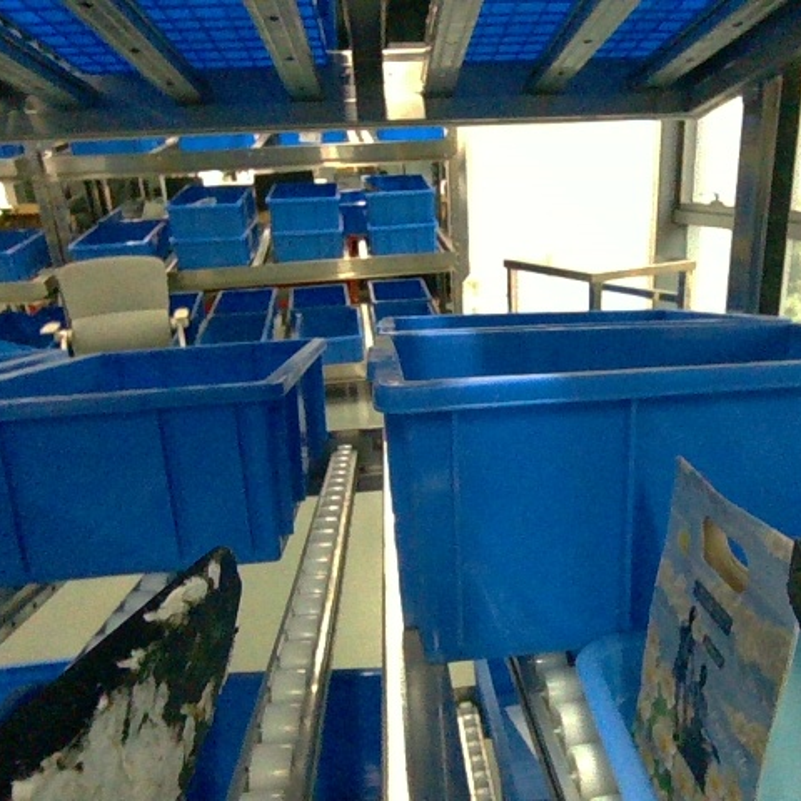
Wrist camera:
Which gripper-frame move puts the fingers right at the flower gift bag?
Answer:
right: 9 centimetres / down: 15 centimetres / forward: 8 centimetres
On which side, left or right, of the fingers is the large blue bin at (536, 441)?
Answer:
right
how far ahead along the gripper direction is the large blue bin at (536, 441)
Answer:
23 centimetres
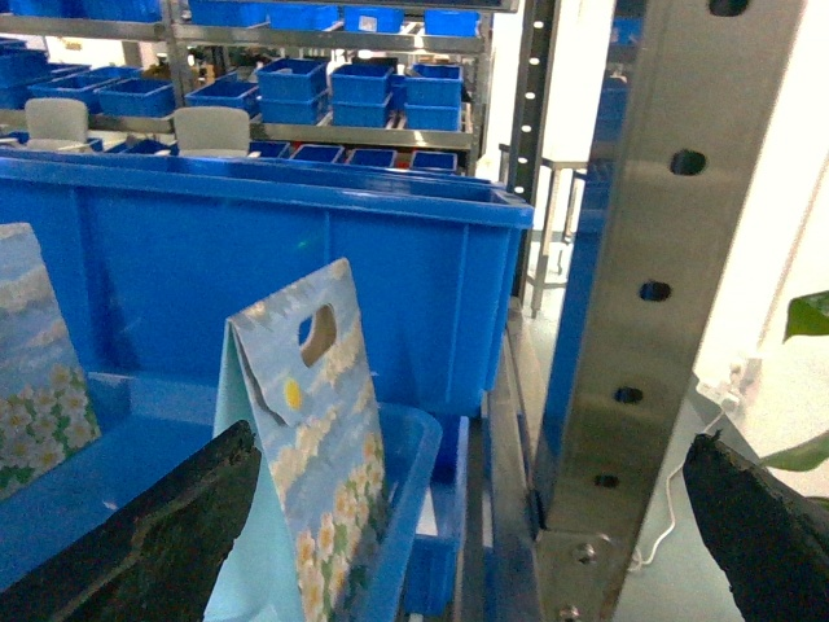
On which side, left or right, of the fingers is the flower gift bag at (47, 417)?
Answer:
left
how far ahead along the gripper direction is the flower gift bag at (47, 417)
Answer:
18 centimetres
